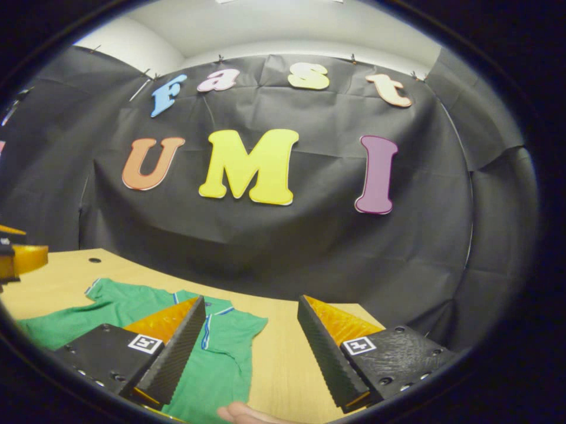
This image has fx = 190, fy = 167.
[request] Report the point-to-point distance between pixel column 220, row 342 and pixel column 351, row 208. Answer in inches. Number only.
[reply] 22.2
[request] When you look at this picture and think about how far things are from the camera, which would you say is nearer, pixel column 220, row 342 or pixel column 179, row 155?
[reply] pixel column 220, row 342
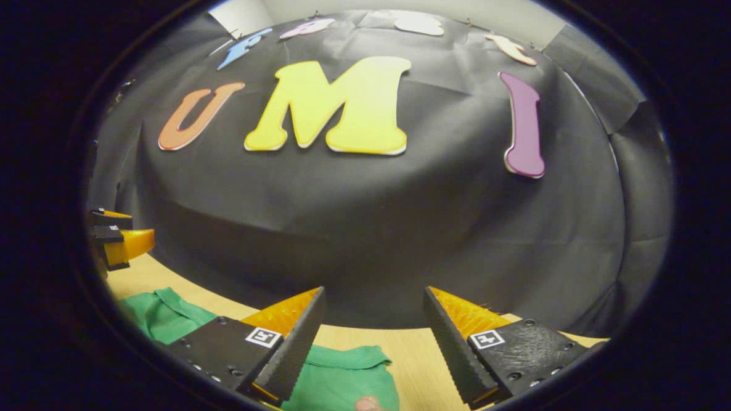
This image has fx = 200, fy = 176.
[request] Report the point-to-point distance between pixel column 431, row 348 and pixel column 359, row 254. Answer in inches. Number only.
[reply] 9.1
